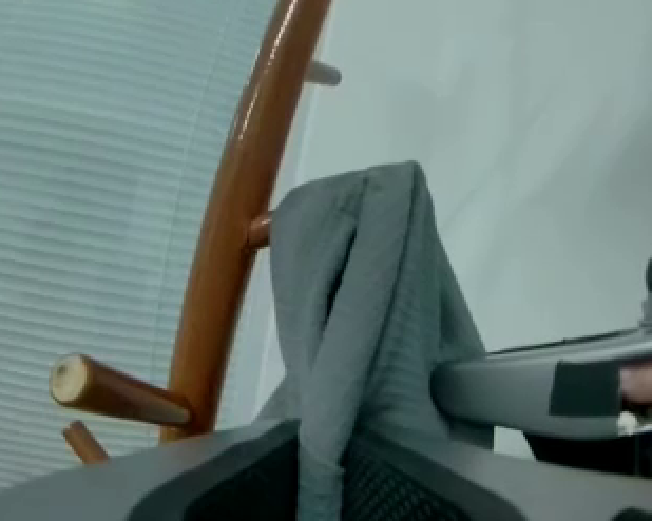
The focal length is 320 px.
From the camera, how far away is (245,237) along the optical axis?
148 millimetres

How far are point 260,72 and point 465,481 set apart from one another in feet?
0.610

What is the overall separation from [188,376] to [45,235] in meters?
0.443

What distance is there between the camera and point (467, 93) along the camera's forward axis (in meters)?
0.534

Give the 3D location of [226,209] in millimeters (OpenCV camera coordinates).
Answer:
(-47, -24, 147)

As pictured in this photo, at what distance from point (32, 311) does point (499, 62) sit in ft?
2.861

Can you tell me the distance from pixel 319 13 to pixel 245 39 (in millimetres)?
415

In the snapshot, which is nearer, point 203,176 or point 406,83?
point 203,176

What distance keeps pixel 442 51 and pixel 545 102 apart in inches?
12.30

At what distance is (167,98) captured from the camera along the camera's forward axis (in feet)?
1.445

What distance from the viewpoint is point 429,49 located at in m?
0.599

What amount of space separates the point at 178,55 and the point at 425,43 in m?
0.496

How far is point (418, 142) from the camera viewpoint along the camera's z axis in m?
0.596

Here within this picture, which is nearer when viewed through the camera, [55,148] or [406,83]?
[55,148]

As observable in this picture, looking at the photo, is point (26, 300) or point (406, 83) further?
point (406, 83)

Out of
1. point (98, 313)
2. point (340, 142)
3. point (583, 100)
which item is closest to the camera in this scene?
point (583, 100)

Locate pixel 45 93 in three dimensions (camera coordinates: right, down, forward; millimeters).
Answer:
(-433, -261, 363)

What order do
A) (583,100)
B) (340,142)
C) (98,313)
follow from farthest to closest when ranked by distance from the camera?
(340,142)
(98,313)
(583,100)

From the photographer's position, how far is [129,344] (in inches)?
17.40

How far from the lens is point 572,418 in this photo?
0.087 m

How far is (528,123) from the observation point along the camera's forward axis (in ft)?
1.371

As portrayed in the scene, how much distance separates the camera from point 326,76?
224 mm

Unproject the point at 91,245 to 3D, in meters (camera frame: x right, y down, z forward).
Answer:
(-0.353, -0.023, 0.415)
